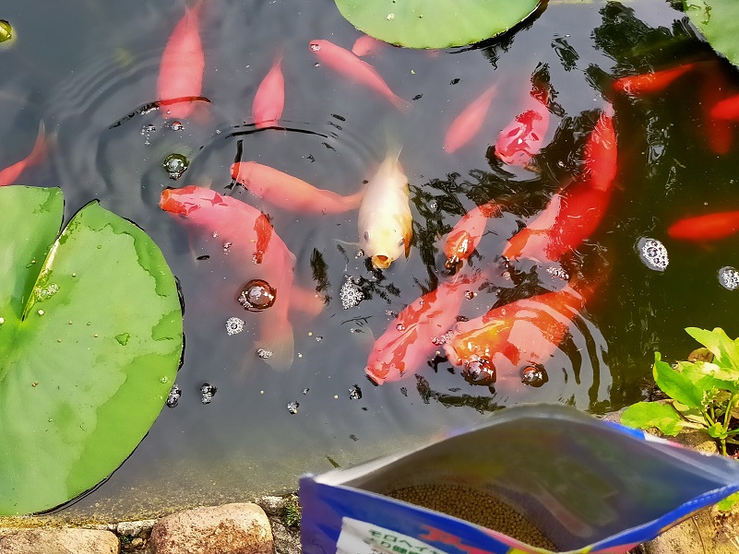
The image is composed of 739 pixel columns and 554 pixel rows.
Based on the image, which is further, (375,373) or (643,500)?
(375,373)

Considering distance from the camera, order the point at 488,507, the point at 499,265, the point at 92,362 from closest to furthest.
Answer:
the point at 488,507, the point at 92,362, the point at 499,265

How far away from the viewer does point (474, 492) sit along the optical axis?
1.44 metres

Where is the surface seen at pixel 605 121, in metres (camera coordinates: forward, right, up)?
(2.37, 0.80, 0.53)

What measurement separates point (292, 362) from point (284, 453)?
0.86 feet

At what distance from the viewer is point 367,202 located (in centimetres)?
222

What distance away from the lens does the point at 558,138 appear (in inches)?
92.5

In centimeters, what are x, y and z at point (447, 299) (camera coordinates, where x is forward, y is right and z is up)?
(212, 24, -7)

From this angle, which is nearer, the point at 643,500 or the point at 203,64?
the point at 643,500

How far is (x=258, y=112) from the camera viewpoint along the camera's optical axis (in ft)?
7.76

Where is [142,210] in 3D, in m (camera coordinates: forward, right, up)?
(2.21, -0.71, 0.21)

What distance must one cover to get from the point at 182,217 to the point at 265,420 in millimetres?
692

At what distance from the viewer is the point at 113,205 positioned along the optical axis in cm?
222

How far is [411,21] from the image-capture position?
7.60 ft

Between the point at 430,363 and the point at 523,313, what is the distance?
0.31 m

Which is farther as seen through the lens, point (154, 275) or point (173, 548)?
point (154, 275)

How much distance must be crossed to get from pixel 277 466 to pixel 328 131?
3.66 feet

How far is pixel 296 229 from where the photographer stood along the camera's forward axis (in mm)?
2207

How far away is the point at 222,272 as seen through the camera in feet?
7.03

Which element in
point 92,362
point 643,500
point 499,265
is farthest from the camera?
point 499,265

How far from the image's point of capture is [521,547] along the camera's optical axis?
0.89m

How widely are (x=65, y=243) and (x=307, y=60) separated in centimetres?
106

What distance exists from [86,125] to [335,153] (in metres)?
0.83
